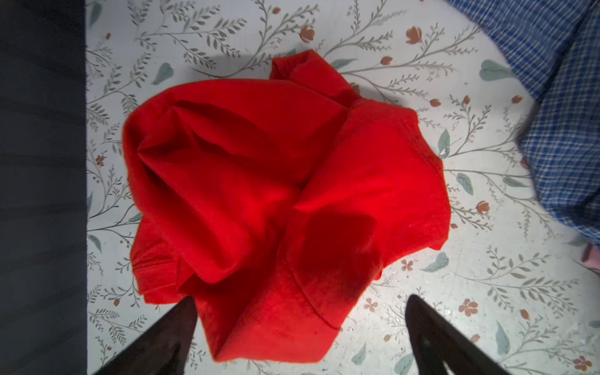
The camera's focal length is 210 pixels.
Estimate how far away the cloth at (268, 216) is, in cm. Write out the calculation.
Physical span ≈ 27.5 cm
Opposite edges: (130, 256), (442, 168)
Span in the image = √((442 − 130)² + (256 − 168)²) = 324 px
Depth = focal length × physical span ÷ span in the image = 210 × 27.5 ÷ 324 = 17.8 cm
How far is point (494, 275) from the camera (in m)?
0.203
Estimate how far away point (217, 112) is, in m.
0.189
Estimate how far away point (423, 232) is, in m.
0.155
